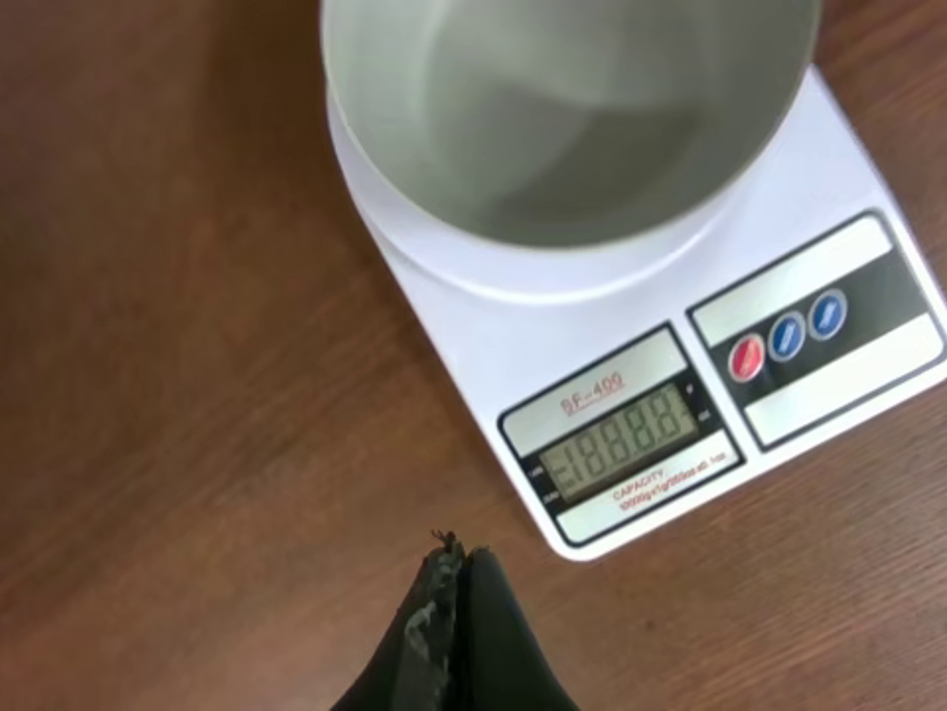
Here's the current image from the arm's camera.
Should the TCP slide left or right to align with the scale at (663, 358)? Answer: My answer: right.
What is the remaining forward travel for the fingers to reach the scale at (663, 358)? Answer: Roughly 12.2 cm ahead of the tips.
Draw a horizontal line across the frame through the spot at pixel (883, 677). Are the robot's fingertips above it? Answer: Yes.
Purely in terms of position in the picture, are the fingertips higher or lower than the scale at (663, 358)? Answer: In the picture, the fingertips appear lower than the scale at (663, 358).
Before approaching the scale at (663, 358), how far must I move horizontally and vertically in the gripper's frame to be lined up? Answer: The gripper should go 6.4 cm right and 2.3 cm down.
